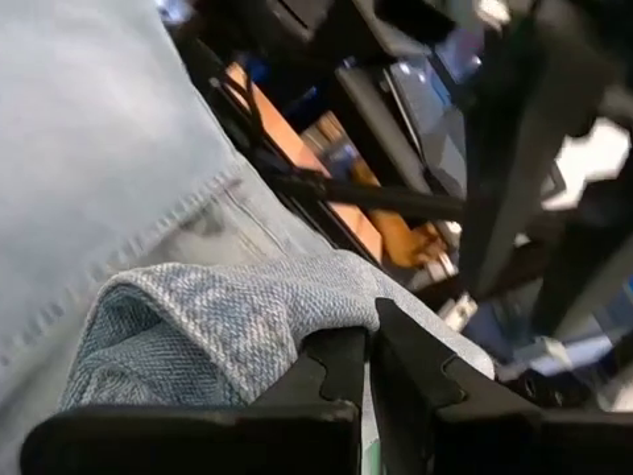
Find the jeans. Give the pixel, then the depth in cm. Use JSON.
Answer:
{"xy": [216, 323], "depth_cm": 8.7}

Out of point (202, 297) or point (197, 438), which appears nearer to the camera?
point (197, 438)

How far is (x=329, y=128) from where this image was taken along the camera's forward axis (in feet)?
2.33

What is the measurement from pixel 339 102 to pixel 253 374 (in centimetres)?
65.8

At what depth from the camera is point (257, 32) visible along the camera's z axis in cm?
35.0

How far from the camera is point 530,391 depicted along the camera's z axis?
22.37 inches

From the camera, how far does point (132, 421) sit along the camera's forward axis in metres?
0.04

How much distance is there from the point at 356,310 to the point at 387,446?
2.6 cm

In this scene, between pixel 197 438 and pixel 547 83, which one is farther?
pixel 547 83

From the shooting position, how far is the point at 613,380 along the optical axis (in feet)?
1.72

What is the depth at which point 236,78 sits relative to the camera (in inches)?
15.45

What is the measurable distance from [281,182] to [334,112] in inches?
13.96

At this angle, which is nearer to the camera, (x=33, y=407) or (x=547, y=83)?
(x=547, y=83)

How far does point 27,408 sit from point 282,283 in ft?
0.49

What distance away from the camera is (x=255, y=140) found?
15.65 inches

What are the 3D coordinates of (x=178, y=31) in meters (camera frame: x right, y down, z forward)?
(-0.118, -0.176, 0.362)

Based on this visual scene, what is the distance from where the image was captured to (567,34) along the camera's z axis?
101mm

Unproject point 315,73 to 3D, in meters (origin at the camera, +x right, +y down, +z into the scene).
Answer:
(-0.001, -0.269, 0.701)
